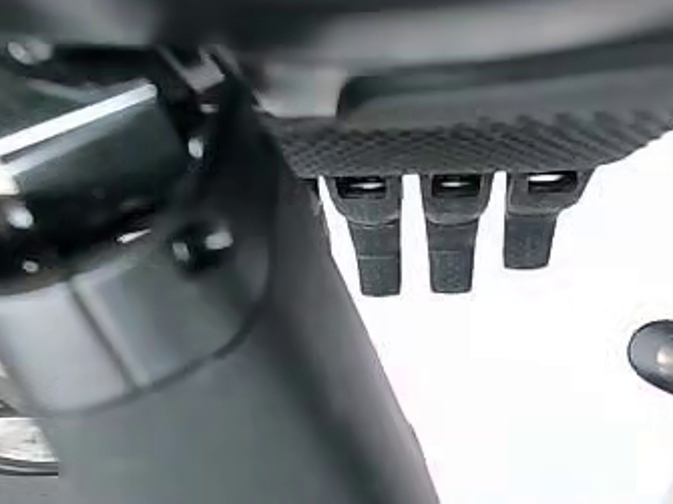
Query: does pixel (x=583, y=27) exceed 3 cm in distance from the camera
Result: yes
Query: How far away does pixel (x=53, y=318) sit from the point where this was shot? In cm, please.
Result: 5.9
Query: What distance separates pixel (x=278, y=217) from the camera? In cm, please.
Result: 7.0
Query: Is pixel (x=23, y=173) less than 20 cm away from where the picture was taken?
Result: yes
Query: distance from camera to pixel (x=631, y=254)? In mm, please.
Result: 548
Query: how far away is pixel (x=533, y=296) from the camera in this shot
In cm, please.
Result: 57.3
